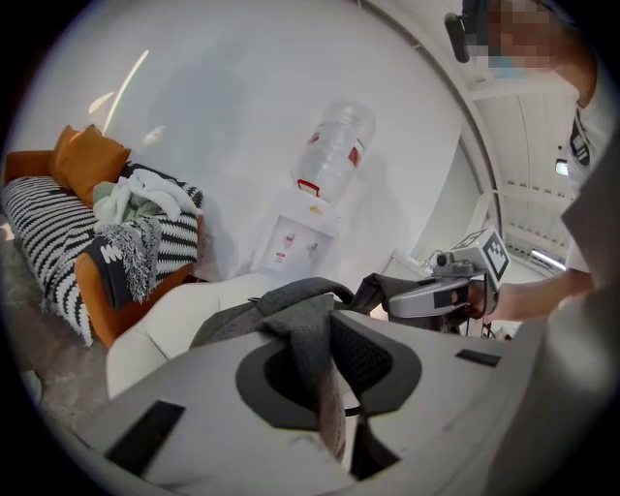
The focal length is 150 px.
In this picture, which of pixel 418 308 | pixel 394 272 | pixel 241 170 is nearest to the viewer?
pixel 418 308

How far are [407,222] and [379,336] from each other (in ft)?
4.17

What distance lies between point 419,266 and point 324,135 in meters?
0.98

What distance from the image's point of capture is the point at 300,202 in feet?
1.69

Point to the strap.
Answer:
[313, 333]

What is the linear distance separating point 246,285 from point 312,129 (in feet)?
2.73

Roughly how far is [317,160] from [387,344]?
615mm

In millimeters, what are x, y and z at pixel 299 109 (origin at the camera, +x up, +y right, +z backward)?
(737, -98, -633)

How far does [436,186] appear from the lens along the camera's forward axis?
3.529 ft

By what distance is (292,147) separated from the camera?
2.299ft

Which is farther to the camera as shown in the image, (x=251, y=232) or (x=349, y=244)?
(x=349, y=244)

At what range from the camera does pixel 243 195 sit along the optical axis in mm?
717

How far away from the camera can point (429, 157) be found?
951 millimetres

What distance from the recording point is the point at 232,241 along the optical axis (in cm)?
78.0

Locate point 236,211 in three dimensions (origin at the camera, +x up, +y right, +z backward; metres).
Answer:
(0.178, -0.444, -0.736)

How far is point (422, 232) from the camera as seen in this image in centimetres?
124.0

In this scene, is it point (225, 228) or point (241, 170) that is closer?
point (241, 170)

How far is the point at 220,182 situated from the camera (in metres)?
0.66
